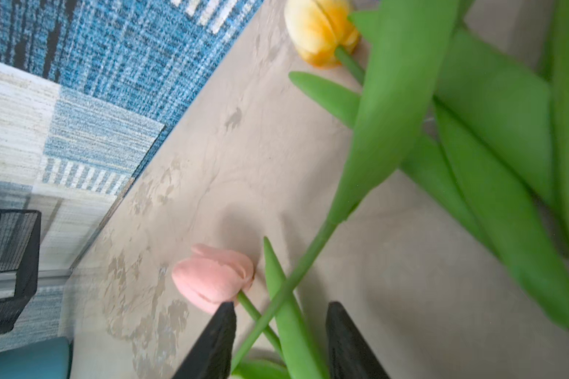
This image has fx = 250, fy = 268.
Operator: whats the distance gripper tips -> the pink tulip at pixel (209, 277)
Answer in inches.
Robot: 2.1
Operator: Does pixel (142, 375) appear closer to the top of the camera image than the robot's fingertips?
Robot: no
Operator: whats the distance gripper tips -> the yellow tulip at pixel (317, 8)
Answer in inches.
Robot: 4.9
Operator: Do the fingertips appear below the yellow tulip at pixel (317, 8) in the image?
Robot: yes
